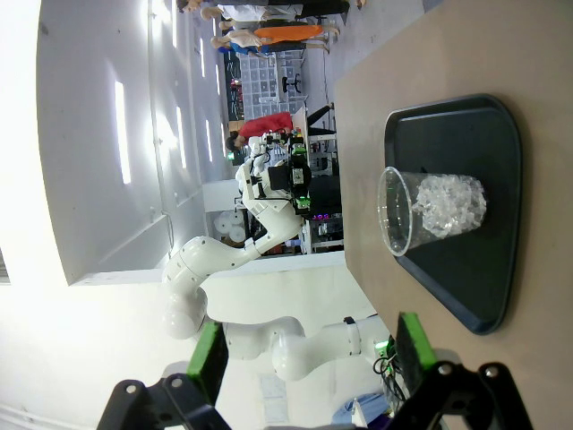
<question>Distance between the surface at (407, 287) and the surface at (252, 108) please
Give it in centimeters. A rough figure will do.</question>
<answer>It comes to 634 centimeters.</answer>
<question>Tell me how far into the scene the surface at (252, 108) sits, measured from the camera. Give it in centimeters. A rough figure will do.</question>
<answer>628 centimeters, roughly.</answer>
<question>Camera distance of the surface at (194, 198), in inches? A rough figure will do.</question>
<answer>I'd estimate 217 inches.</answer>
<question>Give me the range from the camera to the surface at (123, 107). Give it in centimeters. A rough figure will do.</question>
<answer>Around 284 centimeters.</answer>
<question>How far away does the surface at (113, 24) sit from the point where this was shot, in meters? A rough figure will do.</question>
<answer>Maybe 2.45 meters.</answer>
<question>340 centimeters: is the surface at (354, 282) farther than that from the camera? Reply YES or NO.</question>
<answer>NO</answer>
